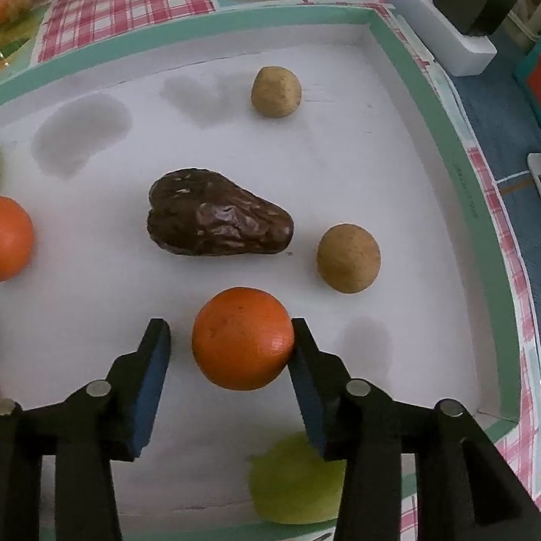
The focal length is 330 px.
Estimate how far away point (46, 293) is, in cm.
13.1
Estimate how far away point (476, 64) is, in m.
0.15
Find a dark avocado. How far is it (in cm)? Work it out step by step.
Pixel: (219, 220)
Edge pixels: (150, 209), (291, 218)
Size in pixels = √((291 − 150)² + (218 − 209)²) = 141 px
Physical size ≈ 5.2 cm
Depth = focal length × physical size ÷ size in pixels = 330 × 5.2 ÷ 141 = 12.2 cm
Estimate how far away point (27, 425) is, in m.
0.06
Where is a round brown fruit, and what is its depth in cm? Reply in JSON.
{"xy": [348, 258], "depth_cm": 11.1}
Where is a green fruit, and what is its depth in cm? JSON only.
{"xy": [293, 482], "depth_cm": 8.5}
